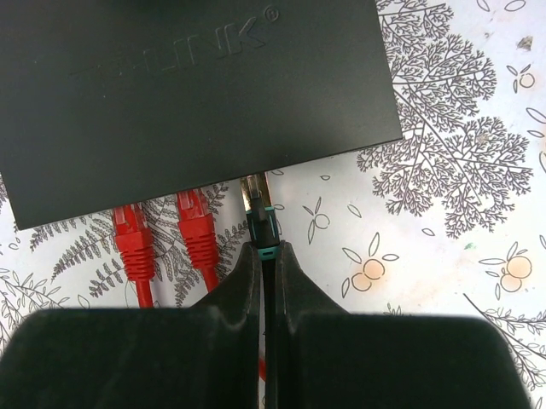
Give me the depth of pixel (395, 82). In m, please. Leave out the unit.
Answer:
0.139
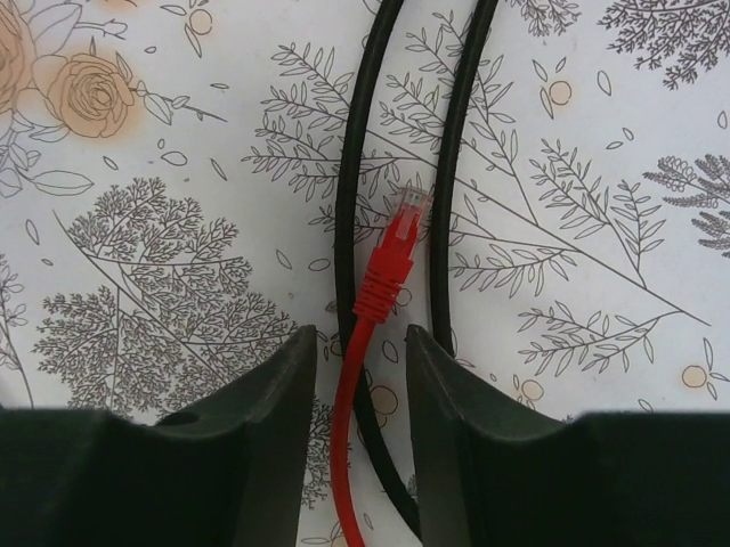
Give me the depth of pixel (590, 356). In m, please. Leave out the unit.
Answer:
0.154
